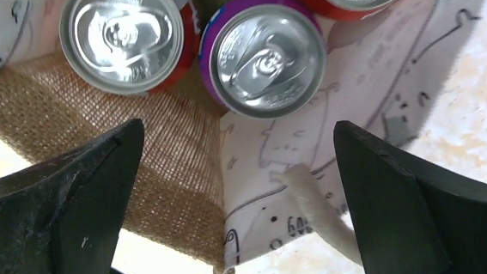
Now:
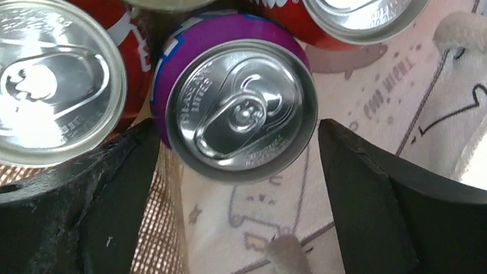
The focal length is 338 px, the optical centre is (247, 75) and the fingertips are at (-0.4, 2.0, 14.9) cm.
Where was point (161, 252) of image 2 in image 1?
[198, 180]
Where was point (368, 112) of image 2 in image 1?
[372, 63]
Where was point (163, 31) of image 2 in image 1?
[210, 10]
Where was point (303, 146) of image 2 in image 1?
[314, 91]
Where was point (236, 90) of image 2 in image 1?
[261, 45]
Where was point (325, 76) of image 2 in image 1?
[342, 48]
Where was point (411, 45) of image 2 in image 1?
[412, 4]
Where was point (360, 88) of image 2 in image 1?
[367, 48]
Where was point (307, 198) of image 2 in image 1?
[322, 143]
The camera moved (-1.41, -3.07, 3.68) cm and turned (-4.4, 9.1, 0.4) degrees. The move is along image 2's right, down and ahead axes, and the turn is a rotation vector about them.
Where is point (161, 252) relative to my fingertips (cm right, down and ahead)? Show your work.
In image 1: (198, 180)
Lens distortion: small
Without the rotation = (198, 180) rotated by (4.4, -9.1, -0.4) degrees = (144, 156)
Disparity in y = 156 - 252 = -96 px
Pixels from centre = 156 - 75 = 81 px
Depth = (focal length * move down - pixels from centre * move ahead) / disparity = (338 * (-3.07) - 81 * 3.68) / (-96) = (-1037.66 - 298.08) / (-96) = -1335.74 / (-96) = 13.9 cm
Right of the camera ≈ -3.6 cm
Down from the camera ≈ 7.4 cm
Offset = (right, down, depth) - fingertips = (-3.6, 7.4, 13.9) - (-0.4, 2.0, 14.9) = (-3.2, 5.4, -1.0) cm
Between the fingers? no
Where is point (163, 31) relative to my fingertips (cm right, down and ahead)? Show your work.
In image 1: (210, 10)
Lens distortion: small
Without the rotation = (210, 10) rotated by (4.4, -9.1, -0.4) degrees = (152, -19)
Disparity in y = -19 - 31 = -50 px
Pixels from centre = -19 - 75 = -94 px
Depth = (focal length * move down - pixels from centre * move ahead) / disparity = (338 * (-3.07) - (-94) * 3.68) / (-50) = (-1037.66 - (-345.92)) / (-50) = -691.74 / (-50) = 13.8 cm
Right of the camera = (x - centre x) * depth / focal length = (163 - 247) * 13.8 / 338 = -3.4 cm
Down from the camera = (y - centre y) * depth / focal length = (31 - 75) * 13.8 / 338 = -1.8 cm
Offset = (right, down, depth) - fingertips = (-3.4, -1.8, 13.8) - (-0.4, 2.0, 14.9) = (-3.0, -3.8, -1.1) cm
Between the fingers? no
